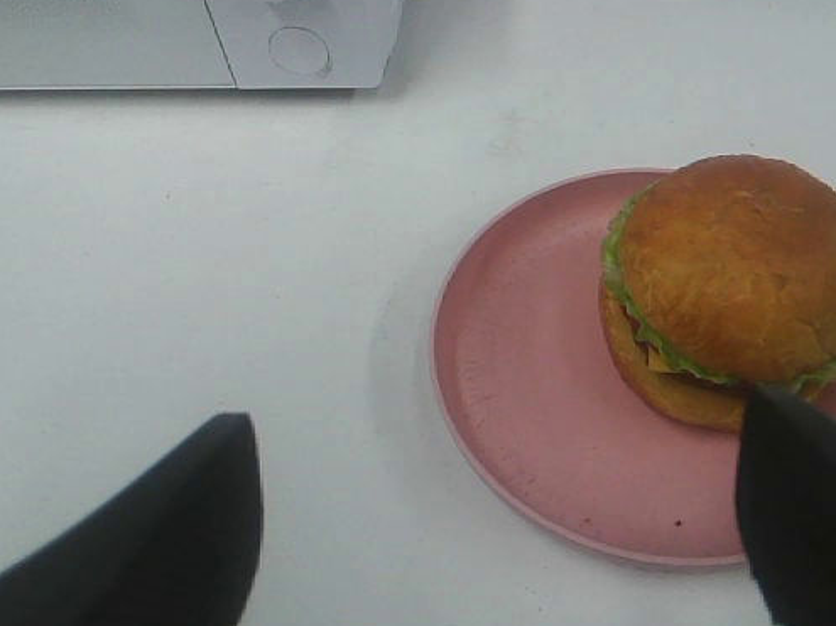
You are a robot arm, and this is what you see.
Would you say the round pink plate at (519,375) is left or right of the gripper? Reply in plain English.

right

How much further along its pointing direction must the tool tip go to reach the level of the burger at (738,291)? Reply in plain English.

7.6 inches from the fingertips.

Along the line the hand is pointing, how far ahead of the fingertips does the round pink plate at (519,375) lie? Reply in plain English.

About 10.1 inches, forward only.

can u tell if the burger at (738,291) is left or right of gripper
Reply in plain English.

Right, judging by the image.

